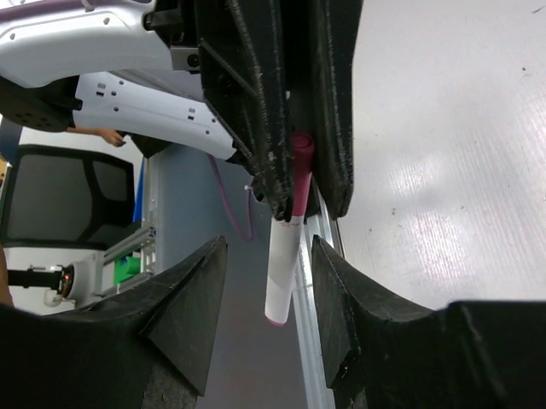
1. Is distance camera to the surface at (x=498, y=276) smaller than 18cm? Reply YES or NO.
NO
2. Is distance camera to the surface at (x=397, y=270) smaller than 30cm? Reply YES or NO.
NO
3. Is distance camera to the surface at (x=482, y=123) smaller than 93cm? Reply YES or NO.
YES
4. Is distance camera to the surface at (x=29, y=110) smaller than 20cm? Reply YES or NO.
NO
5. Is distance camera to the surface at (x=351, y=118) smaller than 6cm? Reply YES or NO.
NO
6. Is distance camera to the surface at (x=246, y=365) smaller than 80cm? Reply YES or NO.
YES
